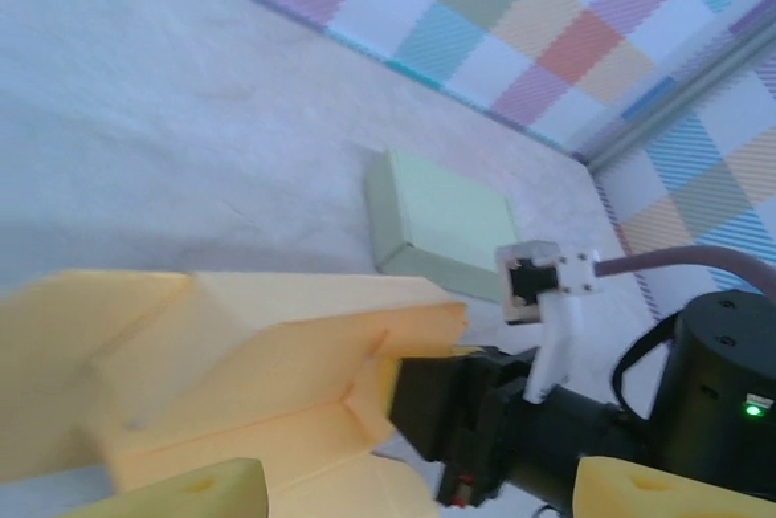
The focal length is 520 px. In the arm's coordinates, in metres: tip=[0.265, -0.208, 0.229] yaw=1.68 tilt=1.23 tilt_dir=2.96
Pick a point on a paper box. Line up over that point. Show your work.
Paper box: pixel (240, 368)
Where the gripper would land: below the image
Error right in the image ≈ 0.007 m
Error up in the image ≈ 0.088 m
Image right, in the arm's axes = (cos(yaw), sin(yaw)) = (cos(1.68), sin(1.68)) = (-0.109, 0.994)
Image up, in the arm's axes = (-sin(yaw), cos(yaw)) = (-0.994, -0.109)
Move = error right × image right + error up × image up = 0.007 × (-0.109, 0.994) + 0.088 × (-0.994, -0.109) = (-0.088, -0.003) m
New position = tip + move = (0.265, -0.208) + (-0.088, -0.003) = (0.177, -0.211) m
Length of the move = √((-0.088)² + (-0.003)²) = 0.088 m
Lined up before the move (within 0.02 m)? 0.088 ≥ 0.02, so no
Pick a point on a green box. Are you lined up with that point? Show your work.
Green box: pixel (444, 213)
Where the gripper would land: below the image
Error right in the image ≈ 0.154 m
Error up in the image ≈ 0.299 m
Image right, in the arm's axes = (cos(yaw), sin(yaw)) = (cos(1.68), sin(1.68)) = (-0.109, 0.994)
Image up, in the arm's axes = (-sin(yaw), cos(yaw)) = (-0.994, -0.109)
Move = error right × image right + error up × image up = 0.154 × (-0.109, 0.994) + 0.299 × (-0.994, -0.109) = (-0.314, 0.120) m
New position = tip + move = (0.265, -0.208) + (-0.314, 0.120) = (-0.049, -0.088) m
Length of the move = √((-0.314)² + 0.120²) = 0.336 m
Lined up (within 0.02 m)? 0.336 ≥ 0.02, so no
